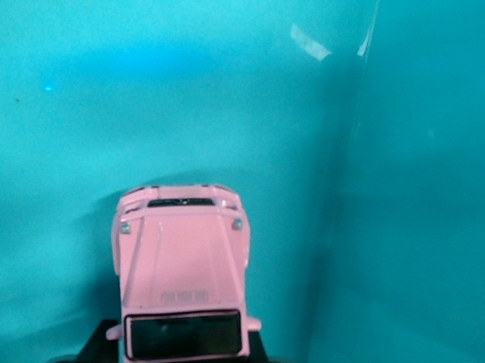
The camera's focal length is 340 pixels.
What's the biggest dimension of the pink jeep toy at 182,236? 6.6 centimeters
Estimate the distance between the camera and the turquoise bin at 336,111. 16.1 centimeters
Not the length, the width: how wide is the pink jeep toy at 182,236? 4.6 centimeters
